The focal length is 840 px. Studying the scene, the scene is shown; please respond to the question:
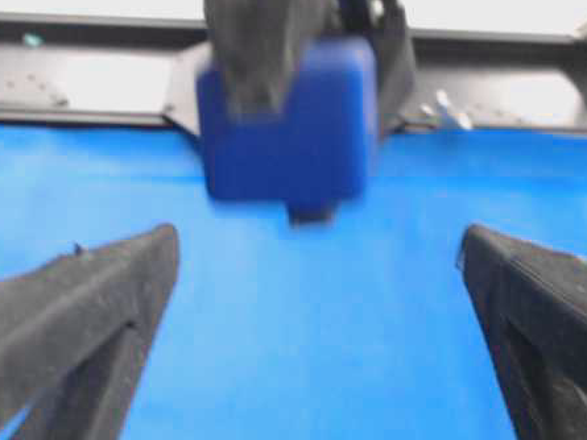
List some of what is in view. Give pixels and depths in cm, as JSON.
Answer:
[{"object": "black rail", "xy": [57, 34], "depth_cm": 80.3}]

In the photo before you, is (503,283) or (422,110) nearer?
(503,283)

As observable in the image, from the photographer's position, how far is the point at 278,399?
487mm

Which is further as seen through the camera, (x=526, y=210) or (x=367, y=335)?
(x=526, y=210)

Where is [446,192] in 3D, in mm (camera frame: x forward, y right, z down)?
(640, 117, -21)

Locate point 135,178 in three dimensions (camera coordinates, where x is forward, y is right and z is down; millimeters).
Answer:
(638, -120, -31)

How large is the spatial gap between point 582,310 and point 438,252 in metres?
0.486

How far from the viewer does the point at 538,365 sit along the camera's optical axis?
5.34 inches

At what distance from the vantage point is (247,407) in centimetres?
48.2

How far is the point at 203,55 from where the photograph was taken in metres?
0.736

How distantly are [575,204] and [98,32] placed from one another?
1.526 feet

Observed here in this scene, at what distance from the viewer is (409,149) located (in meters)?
0.665

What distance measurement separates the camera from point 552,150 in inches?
26.08

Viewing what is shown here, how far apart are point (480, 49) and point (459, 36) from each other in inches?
1.00

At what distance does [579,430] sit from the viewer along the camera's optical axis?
127 millimetres

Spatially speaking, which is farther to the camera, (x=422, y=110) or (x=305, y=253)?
(x=422, y=110)

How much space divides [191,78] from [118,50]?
0.123 metres

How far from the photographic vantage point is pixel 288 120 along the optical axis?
0.657 ft
